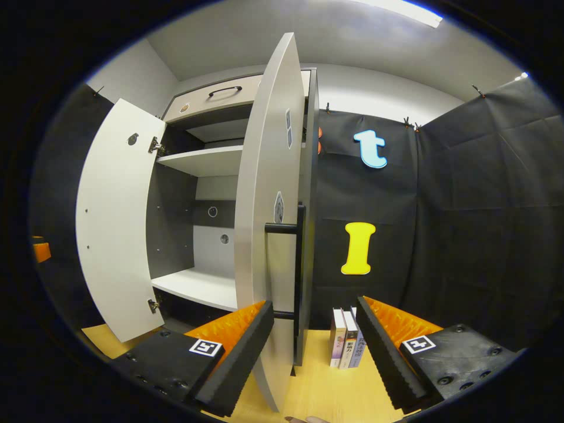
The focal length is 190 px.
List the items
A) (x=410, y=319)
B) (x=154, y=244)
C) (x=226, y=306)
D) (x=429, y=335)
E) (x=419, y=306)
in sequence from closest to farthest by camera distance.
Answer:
(x=429, y=335) < (x=410, y=319) < (x=226, y=306) < (x=154, y=244) < (x=419, y=306)

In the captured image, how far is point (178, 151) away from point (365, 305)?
0.76m

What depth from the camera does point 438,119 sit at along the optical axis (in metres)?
0.65

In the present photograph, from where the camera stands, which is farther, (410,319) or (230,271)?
(230,271)

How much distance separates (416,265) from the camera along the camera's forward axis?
78.0 cm

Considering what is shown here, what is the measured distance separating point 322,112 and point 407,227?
0.91 m

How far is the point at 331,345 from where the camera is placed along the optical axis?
484mm

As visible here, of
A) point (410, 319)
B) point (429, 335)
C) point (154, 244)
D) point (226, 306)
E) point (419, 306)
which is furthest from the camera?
point (419, 306)

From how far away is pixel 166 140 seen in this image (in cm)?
52.8

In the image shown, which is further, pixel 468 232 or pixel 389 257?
pixel 389 257

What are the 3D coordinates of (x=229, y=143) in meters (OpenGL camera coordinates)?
(-0.234, 0.327, -0.737)

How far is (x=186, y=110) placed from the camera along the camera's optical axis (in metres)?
0.48

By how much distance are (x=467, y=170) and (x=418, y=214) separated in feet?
1.37

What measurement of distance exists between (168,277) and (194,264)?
0.583 feet

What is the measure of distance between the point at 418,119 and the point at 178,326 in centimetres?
190.9

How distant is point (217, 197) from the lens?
69.9cm

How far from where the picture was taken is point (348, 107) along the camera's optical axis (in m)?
1.02

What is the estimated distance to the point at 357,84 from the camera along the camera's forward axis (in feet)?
3.44

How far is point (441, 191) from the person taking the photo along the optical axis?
665 millimetres

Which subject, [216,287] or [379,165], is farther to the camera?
[379,165]

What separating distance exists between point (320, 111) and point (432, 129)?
2.271ft

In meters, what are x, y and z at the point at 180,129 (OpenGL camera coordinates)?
(-0.396, 0.346, -0.571)

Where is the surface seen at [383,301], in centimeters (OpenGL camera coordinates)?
(55.0, -58.1, -82.5)
